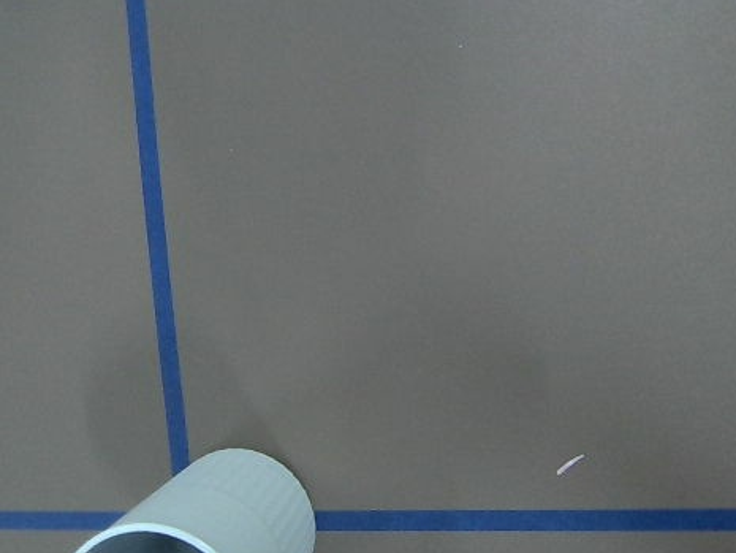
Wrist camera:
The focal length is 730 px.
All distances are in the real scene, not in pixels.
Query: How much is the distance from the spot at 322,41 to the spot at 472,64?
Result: 7.1 centimeters
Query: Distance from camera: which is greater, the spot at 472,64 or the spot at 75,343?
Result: the spot at 75,343
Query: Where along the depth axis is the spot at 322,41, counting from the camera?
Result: 34.0 centimeters
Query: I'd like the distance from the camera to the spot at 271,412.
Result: 36.2 centimeters
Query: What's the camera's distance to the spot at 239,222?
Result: 35.6 centimeters
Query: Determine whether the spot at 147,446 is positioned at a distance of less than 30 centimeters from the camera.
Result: no
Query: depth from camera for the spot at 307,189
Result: 34.8 centimeters
